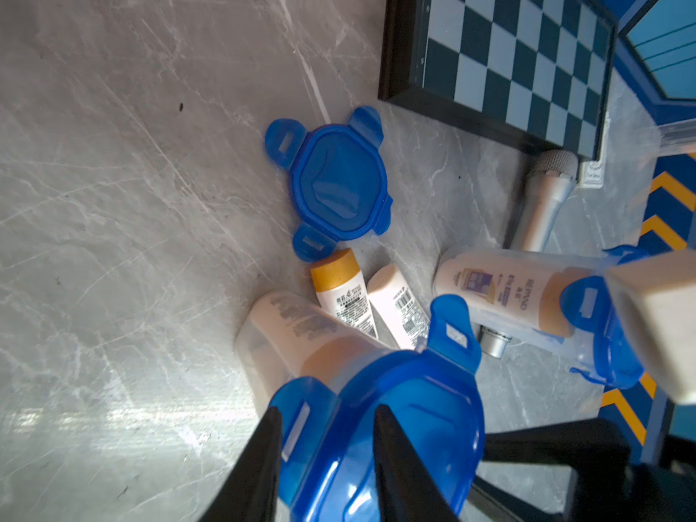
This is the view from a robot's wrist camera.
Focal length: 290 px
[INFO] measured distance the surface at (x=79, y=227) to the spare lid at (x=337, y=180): 7 inches.
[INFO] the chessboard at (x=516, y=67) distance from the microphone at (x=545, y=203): 6 inches.
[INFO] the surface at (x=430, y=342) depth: 4 inches.
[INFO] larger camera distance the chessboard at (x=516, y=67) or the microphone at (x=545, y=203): The microphone.
